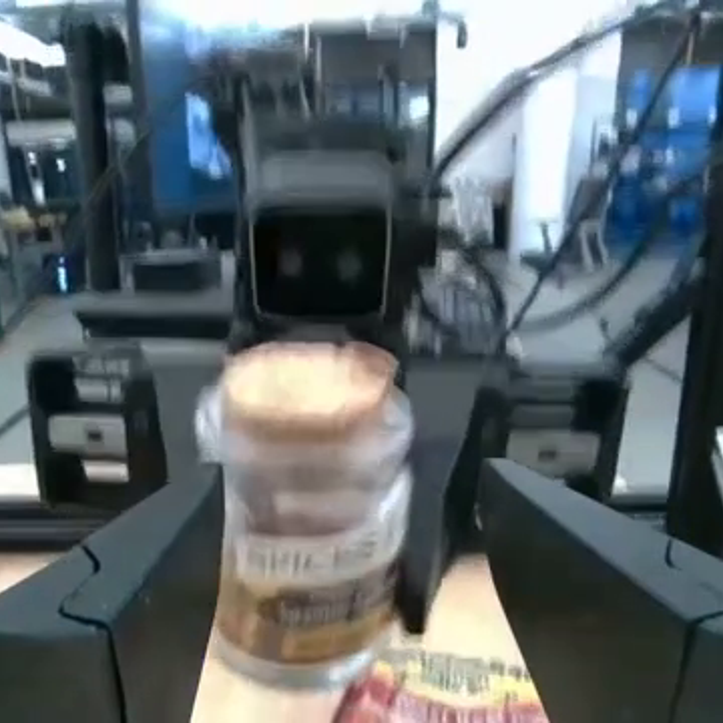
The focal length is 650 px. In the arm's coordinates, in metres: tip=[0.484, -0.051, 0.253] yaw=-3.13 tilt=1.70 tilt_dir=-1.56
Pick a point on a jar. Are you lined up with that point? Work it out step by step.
Jar: pixel (308, 501)
Going straight down, the gripper lands at: (346, 508)
Error right in the picture ≈ -0.006 m
Error up in the picture ≈ 0.002 m
Picture right, in the arm's axes = (cos(yaw), sin(yaw)) = (cos(-3.13), sin(-3.13)) = (-1.000, -0.012)
Picture up, in the arm's axes = (-sin(yaw), cos(yaw)) = (0.012, -1.000)
Move = error right × picture right + error up × picture up = -0.006 × (-1.000, -0.012) + 0.002 × (0.012, -1.000) = (0.006, -0.002) m
Goal = tip + move = (0.484, -0.051) + (0.006, -0.002) = (0.490, -0.053) m
Distance to move = √(0.006² + (-0.002)²) = 0.006 m
Lined up (within 0.02 m)? 0.006 < 0.02, so yes
